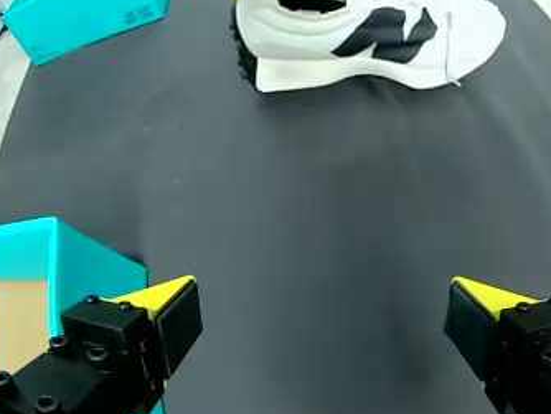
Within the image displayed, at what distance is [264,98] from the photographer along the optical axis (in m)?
0.402

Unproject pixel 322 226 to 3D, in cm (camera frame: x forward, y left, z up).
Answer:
(33.2, -4.5, -1.9)

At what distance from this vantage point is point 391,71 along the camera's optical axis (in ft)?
0.957

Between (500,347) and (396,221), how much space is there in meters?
0.260

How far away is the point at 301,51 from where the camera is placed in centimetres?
27.2

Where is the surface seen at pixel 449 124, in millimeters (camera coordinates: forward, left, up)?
(349, -195, 89)

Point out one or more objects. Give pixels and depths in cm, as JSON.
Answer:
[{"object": "shoe", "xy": [368, 30], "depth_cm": 25.2}]

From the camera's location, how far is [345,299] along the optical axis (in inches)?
11.92

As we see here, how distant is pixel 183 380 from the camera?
0.297 metres

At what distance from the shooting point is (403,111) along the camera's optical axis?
36.5 centimetres

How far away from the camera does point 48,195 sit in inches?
15.89

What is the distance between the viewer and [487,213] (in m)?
0.305

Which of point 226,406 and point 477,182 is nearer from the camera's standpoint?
point 226,406

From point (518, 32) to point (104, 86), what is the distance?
646 millimetres

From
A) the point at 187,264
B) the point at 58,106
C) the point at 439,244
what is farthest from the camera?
the point at 58,106

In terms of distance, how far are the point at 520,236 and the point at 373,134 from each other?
0.637 feet

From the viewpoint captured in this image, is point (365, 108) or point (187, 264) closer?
point (187, 264)

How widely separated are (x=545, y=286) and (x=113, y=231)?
0.460 metres
